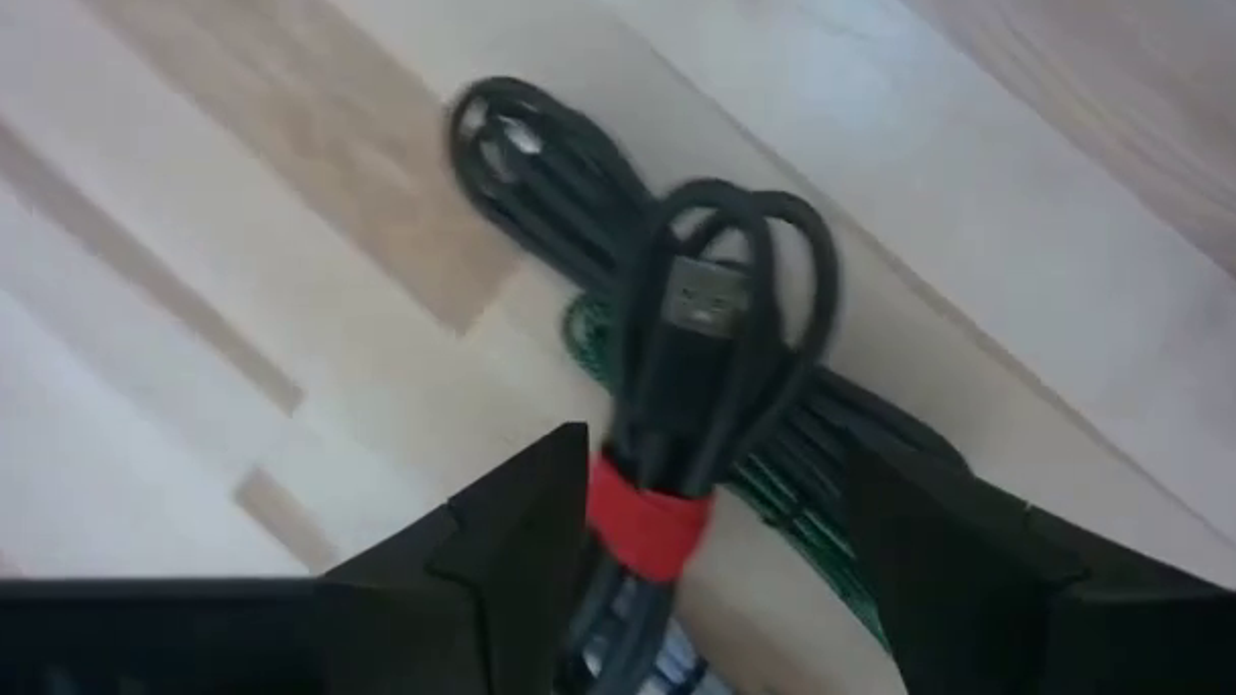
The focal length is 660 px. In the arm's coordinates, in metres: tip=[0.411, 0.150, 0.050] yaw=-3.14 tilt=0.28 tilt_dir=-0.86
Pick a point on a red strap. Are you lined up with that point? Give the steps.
Red strap: at (649, 521)
Spot straight below the gripper: (723, 423)
Offset right in the image ≈ -0.014 m
Offset up in the image ≈ -0.020 m
Image right, in the arm's axes = (cos(yaw), sin(yaw)) = (cos(-3.14), sin(-3.14)) = (-1.000, -0.002)
Image up, in the arm's axes = (-sin(yaw), cos(yaw)) = (0.002, -1.000)
Move = offset right * image right + offset up * image up = -0.014 * (-1.000, -0.002) + (-0.020) * (0.002, -1.000) = (0.014, 0.020) m
Goal = tip + move = (0.411, 0.150) + (0.014, 0.020) = (0.425, 0.170) m
Distance to move = sqrt(0.014^2 + 0.020^2) = 0.024 m
Lined up (within 0.02 m)? 0.024 >= 0.02, so no
